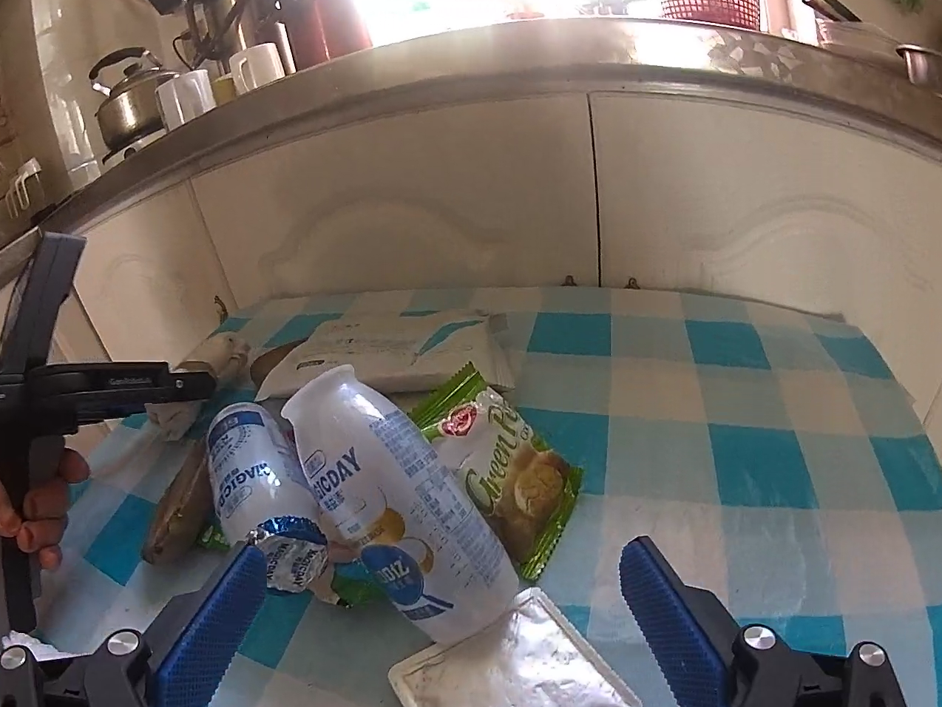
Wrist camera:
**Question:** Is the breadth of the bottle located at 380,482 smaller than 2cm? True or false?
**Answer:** False.

